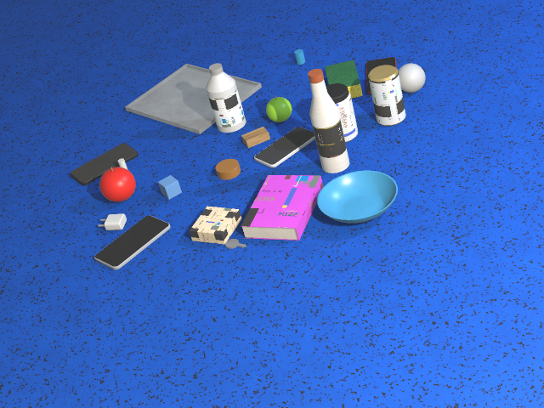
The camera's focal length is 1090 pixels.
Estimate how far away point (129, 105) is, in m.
2.732
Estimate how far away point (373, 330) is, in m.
1.899
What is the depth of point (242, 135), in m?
2.479
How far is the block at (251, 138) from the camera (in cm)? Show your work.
Actual size: about 6.1 cm
Endpoints: (243, 142), (267, 132)
Size in pixels = sqrt((267 - 243)^2 + (142 - 132)^2) = 26 px
Distance = focal length * actual size / size in pixels = 1090 * 6.1 / 26 = 255.7 cm
